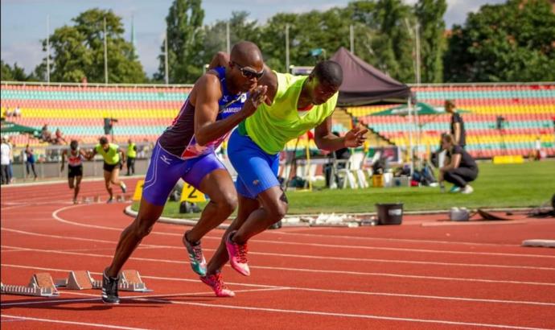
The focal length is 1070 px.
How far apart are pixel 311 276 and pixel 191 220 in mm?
8184

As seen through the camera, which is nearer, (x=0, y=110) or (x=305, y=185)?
(x=305, y=185)

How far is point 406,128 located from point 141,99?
1579 cm

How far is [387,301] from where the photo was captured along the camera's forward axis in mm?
8000

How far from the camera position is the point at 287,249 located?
1288 cm

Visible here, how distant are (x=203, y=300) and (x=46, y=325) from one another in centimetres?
152

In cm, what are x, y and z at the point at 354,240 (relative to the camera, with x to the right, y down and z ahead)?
(101, 99, 1406)

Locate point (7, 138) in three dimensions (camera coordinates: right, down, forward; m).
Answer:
(-11.55, -1.15, 45.81)

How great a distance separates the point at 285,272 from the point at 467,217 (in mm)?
6634

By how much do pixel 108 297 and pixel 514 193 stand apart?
16.4 m

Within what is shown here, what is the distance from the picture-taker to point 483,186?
26.8 m

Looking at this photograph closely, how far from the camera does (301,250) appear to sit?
504 inches

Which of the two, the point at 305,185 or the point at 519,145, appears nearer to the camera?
the point at 305,185

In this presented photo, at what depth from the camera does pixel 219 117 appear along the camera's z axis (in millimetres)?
7406

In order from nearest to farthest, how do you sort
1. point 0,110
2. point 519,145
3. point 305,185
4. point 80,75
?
1. point 305,185
2. point 0,110
3. point 519,145
4. point 80,75

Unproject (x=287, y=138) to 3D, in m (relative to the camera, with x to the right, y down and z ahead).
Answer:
(0.08, -0.21, 8.15)

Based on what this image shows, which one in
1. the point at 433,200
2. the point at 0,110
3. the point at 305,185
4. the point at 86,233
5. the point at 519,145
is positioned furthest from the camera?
the point at 519,145

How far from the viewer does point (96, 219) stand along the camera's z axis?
20.2 meters

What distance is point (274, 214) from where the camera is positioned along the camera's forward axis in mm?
7938

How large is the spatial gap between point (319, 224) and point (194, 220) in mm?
2478

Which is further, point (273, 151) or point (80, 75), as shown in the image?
point (80, 75)

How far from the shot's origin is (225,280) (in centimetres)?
975

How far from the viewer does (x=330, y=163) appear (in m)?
28.5
